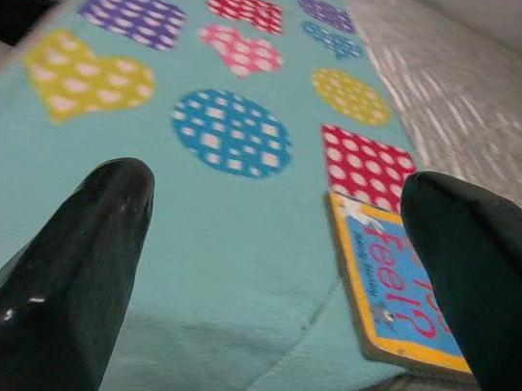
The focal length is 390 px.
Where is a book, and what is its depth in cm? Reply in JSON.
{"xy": [403, 330], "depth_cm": 29.7}
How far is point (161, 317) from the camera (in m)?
0.248
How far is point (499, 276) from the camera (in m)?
0.065
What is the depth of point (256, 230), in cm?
33.1
